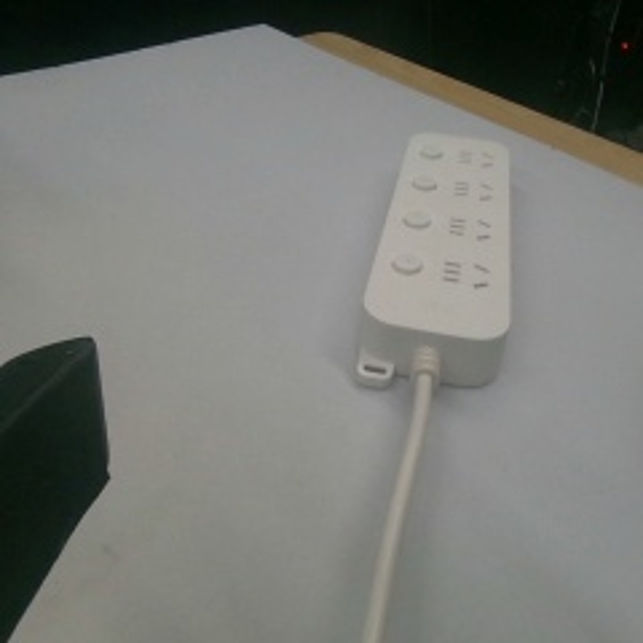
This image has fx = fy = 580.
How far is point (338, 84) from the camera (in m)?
0.558
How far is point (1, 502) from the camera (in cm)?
6.3
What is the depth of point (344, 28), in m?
0.834
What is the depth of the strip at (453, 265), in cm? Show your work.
Real span ≈ 6.7 cm
Opposite edges: (375, 257), (511, 272)
Span in the image = √((511 - 375)² + (272 - 257)²) = 137 px
Distance = focal length · real span / span in the image = 580 · 6.7 / 137 = 28.4 cm
